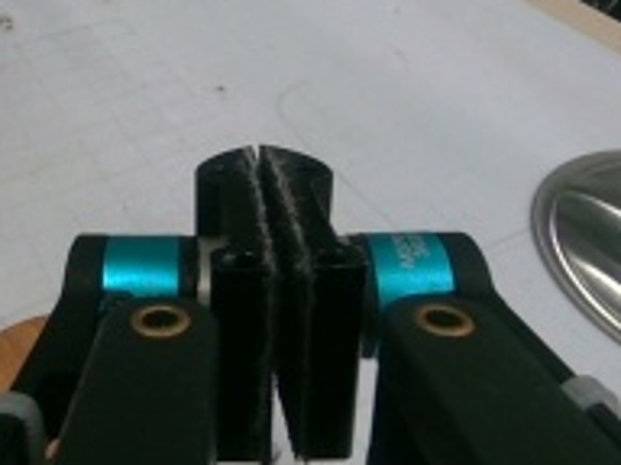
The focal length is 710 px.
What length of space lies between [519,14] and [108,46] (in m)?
0.28

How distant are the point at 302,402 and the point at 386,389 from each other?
1.1 cm

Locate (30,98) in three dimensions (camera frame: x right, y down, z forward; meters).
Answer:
(-0.155, -0.074, 0.368)

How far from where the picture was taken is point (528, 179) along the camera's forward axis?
1.229 feet

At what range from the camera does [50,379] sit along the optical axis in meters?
0.07

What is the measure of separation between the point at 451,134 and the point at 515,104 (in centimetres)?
5.3

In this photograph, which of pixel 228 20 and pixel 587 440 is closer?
pixel 587 440

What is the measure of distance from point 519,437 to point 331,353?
0.077ft

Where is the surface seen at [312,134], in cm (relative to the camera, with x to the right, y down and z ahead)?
(-0.1, -5.3, 37.7)

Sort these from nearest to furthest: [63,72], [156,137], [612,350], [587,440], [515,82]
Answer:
1. [587,440]
2. [612,350]
3. [156,137]
4. [63,72]
5. [515,82]

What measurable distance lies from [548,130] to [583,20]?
0.14 metres

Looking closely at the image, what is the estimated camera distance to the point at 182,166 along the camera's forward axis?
34.5 cm

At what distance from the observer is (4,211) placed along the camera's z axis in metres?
0.31

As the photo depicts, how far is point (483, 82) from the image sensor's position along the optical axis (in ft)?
1.43

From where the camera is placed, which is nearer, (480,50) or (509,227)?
(509,227)

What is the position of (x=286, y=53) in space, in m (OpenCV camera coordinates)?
(-0.016, -0.111, 0.431)

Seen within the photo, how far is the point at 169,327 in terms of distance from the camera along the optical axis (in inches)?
2.60

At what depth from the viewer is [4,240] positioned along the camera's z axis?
0.968 ft

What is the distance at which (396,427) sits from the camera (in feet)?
0.23

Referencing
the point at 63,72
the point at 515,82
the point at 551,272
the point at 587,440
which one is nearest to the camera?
the point at 587,440

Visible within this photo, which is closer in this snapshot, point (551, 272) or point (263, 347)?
point (263, 347)

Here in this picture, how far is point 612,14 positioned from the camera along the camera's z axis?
5.433 ft
